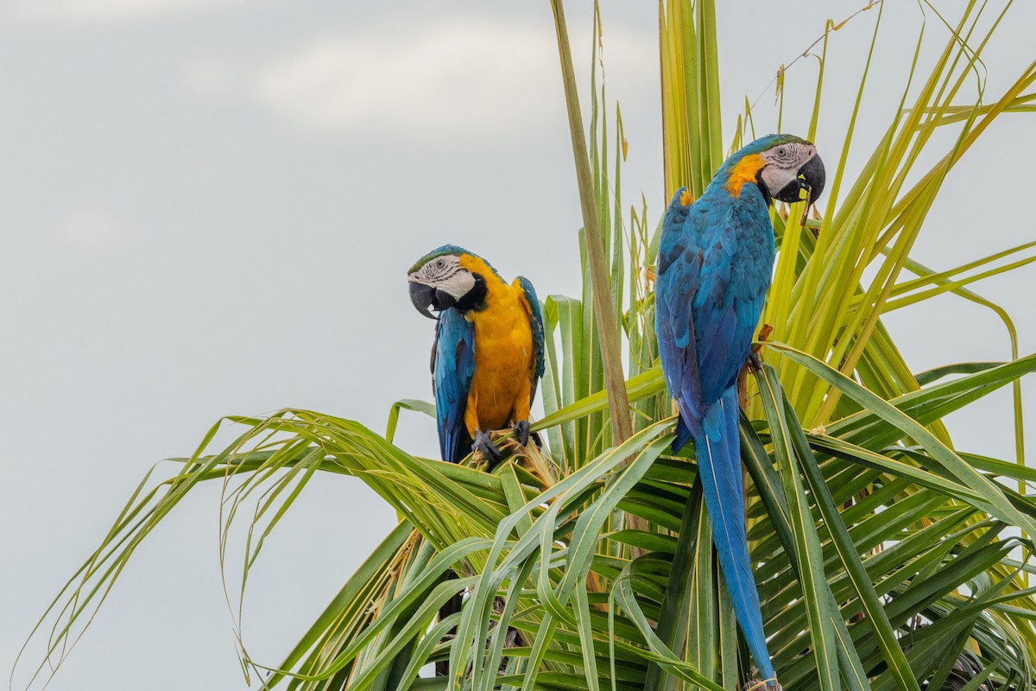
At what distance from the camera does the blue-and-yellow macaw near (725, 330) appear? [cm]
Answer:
212.8 cm.
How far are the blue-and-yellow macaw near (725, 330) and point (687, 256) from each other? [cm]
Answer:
17.5 cm.
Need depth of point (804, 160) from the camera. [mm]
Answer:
2465 mm.
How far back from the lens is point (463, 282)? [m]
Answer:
3.061 m.
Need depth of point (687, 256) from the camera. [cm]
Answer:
225.6 cm.
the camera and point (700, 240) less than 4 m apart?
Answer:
Yes.
